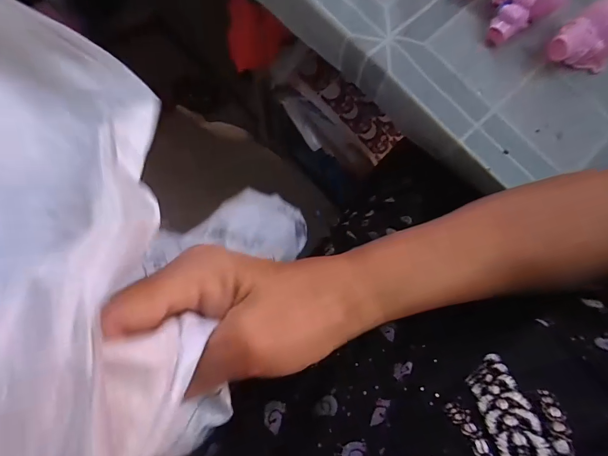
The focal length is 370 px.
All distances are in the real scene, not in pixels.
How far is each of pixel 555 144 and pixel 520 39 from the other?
4.57 inches

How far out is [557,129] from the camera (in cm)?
37.7

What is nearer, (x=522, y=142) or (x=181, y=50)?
(x=522, y=142)

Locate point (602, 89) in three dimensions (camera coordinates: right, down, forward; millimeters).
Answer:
(313, -146, 381)

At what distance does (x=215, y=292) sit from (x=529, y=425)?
0.13 metres

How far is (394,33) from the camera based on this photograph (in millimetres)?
391

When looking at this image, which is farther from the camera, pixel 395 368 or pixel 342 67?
pixel 342 67

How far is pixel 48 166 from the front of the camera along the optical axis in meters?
0.23

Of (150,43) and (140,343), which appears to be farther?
(150,43)

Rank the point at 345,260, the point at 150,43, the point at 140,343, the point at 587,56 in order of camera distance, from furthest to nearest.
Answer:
1. the point at 150,43
2. the point at 587,56
3. the point at 345,260
4. the point at 140,343

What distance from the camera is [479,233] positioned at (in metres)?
0.20

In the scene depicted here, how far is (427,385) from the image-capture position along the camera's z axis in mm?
187

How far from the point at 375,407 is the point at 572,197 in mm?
148

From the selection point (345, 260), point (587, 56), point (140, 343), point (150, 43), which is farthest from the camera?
point (150, 43)

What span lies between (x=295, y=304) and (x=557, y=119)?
0.38m

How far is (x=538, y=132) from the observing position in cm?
38.4

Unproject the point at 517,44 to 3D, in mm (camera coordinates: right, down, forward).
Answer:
(224, -192, 380)

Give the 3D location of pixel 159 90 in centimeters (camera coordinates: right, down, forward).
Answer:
(-40.2, -38.3, 101.1)

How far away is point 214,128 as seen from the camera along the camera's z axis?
106.5cm

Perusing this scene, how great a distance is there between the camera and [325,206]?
1.04 metres

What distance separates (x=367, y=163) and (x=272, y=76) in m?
0.28

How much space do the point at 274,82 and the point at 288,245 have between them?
0.50 m

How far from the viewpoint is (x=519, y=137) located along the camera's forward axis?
383mm
